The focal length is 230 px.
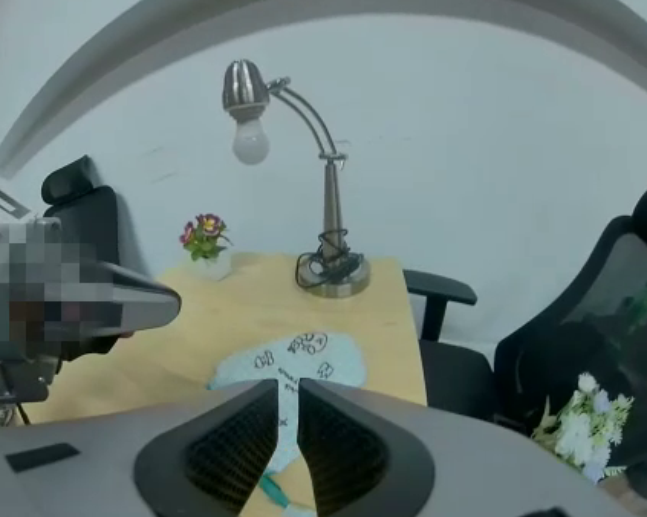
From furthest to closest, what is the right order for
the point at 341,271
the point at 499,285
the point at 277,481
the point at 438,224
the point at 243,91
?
the point at 499,285
the point at 438,224
the point at 341,271
the point at 243,91
the point at 277,481

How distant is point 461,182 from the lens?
0.640m

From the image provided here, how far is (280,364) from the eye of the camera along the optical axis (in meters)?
0.246

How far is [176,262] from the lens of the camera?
864 millimetres

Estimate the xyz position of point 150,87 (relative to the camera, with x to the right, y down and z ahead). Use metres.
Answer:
(-0.556, -0.591, 0.543)

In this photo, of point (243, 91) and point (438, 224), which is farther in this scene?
point (438, 224)

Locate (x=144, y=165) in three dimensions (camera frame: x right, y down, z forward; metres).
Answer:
(-0.658, -0.360, 0.677)

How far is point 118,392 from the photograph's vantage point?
22.7 cm

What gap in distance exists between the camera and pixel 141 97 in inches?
21.87

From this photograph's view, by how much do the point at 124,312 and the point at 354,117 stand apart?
672 millimetres

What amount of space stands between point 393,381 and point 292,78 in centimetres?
72.6

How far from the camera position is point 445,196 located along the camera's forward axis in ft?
2.185

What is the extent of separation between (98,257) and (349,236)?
1.016 meters

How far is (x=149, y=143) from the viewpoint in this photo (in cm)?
63.7

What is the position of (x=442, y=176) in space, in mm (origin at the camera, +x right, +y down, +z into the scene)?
(354, -239, 640)

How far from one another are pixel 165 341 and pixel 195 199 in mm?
573

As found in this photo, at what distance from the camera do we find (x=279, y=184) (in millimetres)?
692

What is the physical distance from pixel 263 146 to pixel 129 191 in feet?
2.808

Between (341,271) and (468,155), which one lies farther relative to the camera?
(468,155)

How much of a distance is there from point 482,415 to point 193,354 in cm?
66.5

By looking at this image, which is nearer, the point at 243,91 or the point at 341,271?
the point at 243,91

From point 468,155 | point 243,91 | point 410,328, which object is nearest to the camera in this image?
point 243,91

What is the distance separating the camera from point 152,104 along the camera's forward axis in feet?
1.877
